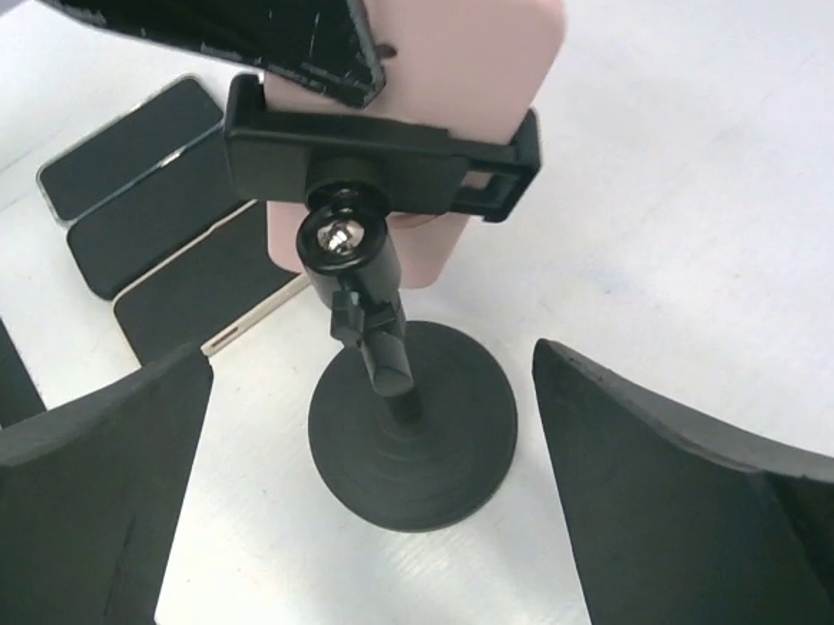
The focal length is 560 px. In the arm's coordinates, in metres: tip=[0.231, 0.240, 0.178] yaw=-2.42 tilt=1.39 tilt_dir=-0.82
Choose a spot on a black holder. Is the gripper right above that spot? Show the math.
Black holder: pixel (411, 416)
Spot straight below the gripper: (383, 378)
Error right in the image ≈ -0.006 m (as if seen from straight overhead; perspective puts the point's pixel right of the landing spot)
Error up in the image ≈ 0.027 m (as if seen from straight overhead; perspective puts the point's pixel below the landing spot)
Image right, in the arm's axes = (cos(yaw), sin(yaw)) = (cos(-2.42), sin(-2.42)) = (-0.751, -0.661)
Image up, in the arm's axes = (-sin(yaw), cos(yaw)) = (0.661, -0.751)
Move = error right · image right + error up · image up = -0.006 · (-0.751, -0.661) + 0.027 · (0.661, -0.751) = (0.022, -0.016) m
Target = tip + move = (0.231, 0.240) + (0.022, -0.016) = (0.253, 0.224) m
Length of the move = √(0.022² + (-0.016)²) = 0.027 m
Lined up (within 0.02 m)? 0.027 ≥ 0.02, so no
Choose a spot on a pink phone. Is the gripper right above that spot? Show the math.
Pink phone: pixel (472, 22)
Spot straight below the gripper: (383, 378)
Error right in the image ≈ 0.032 m
Error up in the image ≈ 0.065 m
Image right, in the arm's axes = (cos(yaw), sin(yaw)) = (cos(-2.42), sin(-2.42)) = (-0.751, -0.661)
Image up, in the arm's axes = (-sin(yaw), cos(yaw)) = (0.661, -0.751)
Move = error right · image right + error up · image up = 0.032 · (-0.751, -0.661) + 0.065 · (0.661, -0.751) = (0.019, -0.070) m
Target = tip + move = (0.231, 0.240) + (0.019, -0.070) = (0.250, 0.170) m
Length of the move = √(0.019² + (-0.070)²) = 0.073 m
Lined up (within 0.02 m)? 0.073 ≥ 0.02, so no
